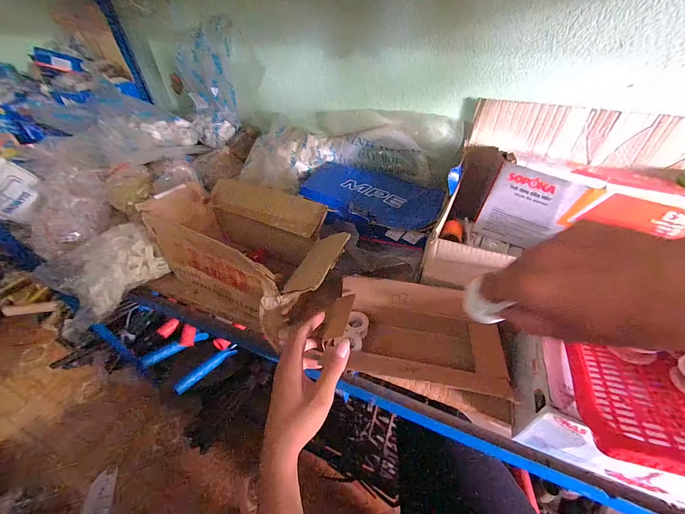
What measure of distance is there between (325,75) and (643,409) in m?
0.75

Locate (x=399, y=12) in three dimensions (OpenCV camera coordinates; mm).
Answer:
(103, -442, 531)

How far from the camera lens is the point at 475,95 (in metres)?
0.55

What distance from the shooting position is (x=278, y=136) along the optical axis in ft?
2.14

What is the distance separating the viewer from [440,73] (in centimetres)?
56.2

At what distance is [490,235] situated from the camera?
0.52m

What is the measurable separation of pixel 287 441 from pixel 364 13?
71.7 centimetres

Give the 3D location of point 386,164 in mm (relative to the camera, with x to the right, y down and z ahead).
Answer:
(102, -211, 672)

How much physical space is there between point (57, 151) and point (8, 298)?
3.672 ft

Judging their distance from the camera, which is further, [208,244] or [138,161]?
[138,161]

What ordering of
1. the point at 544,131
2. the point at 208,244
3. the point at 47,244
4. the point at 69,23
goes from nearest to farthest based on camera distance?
the point at 208,244 < the point at 544,131 < the point at 47,244 < the point at 69,23

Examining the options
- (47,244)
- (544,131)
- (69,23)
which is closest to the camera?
(544,131)

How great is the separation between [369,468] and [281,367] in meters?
0.59

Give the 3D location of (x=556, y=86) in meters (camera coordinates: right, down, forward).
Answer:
(0.366, -0.291, 0.503)

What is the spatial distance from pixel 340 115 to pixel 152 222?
448 millimetres

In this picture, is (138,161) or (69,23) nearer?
(138,161)

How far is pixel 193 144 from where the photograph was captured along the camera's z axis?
2.334 ft

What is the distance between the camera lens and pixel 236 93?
2.405 feet

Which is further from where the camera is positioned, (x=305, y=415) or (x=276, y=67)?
(x=276, y=67)

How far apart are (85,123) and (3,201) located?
0.25m

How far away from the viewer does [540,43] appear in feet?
1.56

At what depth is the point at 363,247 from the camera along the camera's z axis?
566mm

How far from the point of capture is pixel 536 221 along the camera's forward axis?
47.5 centimetres
